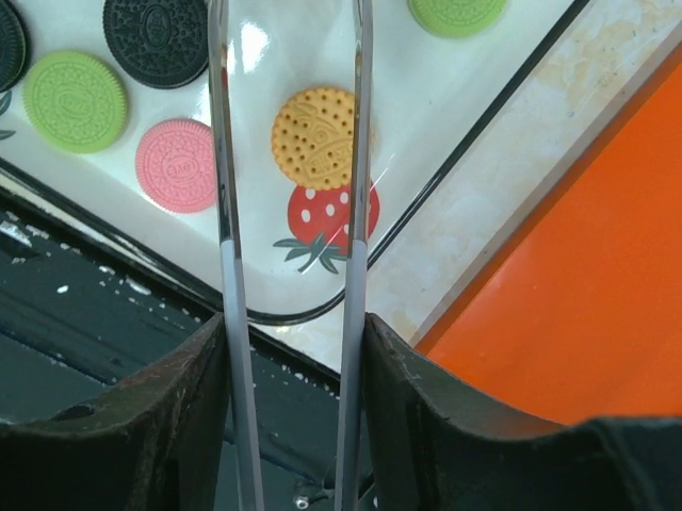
### If the photo were a map with north at the top, would the orange cookie @ (314, 119) be south of the green cookie @ (440, 20)?
yes

### Poking the green cookie @ (440, 20) so it drifts away from the orange cookie @ (314, 119): left or right side, as the camera sees it?
left

### Dragging a cursor across the photo from the right edge to the left edge, which would it pass first, the orange cookie @ (314, 119) or the green cookie @ (440, 20)?
the green cookie

### Trimming the image from the top edge downward, which of the orange cookie @ (314, 119) or the green cookie @ (440, 20) stays visible longer?
the orange cookie

